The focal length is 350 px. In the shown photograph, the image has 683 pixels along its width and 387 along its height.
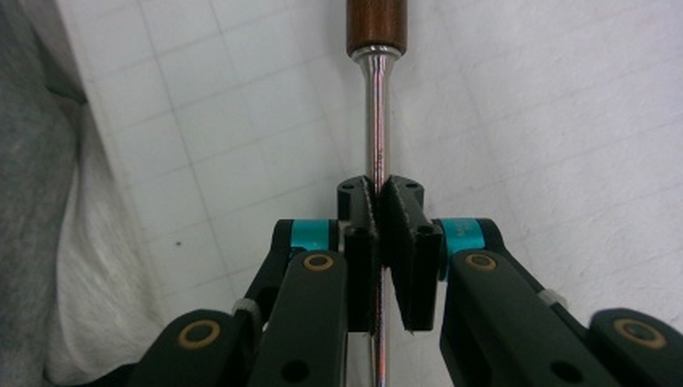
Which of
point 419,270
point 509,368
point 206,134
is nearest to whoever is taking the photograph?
point 509,368

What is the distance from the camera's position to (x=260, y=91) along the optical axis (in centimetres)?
11.7

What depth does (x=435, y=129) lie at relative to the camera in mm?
114

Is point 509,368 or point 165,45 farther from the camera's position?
point 165,45

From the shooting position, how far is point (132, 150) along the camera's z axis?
0.386ft

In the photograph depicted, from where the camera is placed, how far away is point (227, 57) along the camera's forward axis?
0.384 feet

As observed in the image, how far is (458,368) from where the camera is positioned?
2.69 inches

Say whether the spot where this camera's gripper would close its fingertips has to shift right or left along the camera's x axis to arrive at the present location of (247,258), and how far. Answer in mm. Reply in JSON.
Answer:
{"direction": "left", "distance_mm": 40}

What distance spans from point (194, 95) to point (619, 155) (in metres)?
0.141

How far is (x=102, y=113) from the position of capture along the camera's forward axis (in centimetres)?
11.8

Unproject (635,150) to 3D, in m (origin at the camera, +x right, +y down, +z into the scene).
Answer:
(0.095, -0.014, 0.112)

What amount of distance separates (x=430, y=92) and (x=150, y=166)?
0.317ft

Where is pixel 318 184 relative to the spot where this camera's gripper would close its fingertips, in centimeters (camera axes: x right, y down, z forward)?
(-1.6, -0.9, 0.3)

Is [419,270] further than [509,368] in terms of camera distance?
Yes

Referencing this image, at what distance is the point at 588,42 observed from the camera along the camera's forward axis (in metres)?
0.113

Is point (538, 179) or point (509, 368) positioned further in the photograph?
point (538, 179)

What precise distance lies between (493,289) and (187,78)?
0.111 metres

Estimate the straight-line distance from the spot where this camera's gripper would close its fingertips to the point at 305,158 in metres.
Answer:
0.027

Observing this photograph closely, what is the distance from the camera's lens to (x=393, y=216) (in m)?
0.085

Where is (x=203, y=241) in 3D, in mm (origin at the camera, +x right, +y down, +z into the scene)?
(-46, 16, 116)

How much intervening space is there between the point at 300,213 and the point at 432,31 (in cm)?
7.4

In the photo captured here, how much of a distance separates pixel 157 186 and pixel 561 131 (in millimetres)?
134

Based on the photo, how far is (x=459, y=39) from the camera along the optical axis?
4.51 inches

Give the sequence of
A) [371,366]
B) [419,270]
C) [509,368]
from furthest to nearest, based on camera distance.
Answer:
1. [371,366]
2. [419,270]
3. [509,368]

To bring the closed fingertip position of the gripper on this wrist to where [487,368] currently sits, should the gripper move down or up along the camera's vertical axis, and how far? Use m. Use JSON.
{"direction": "down", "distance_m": 0.024}

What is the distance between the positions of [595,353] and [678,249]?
8.8 cm

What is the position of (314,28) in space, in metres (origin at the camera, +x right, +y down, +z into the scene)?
(-0.009, -0.055, 0.116)
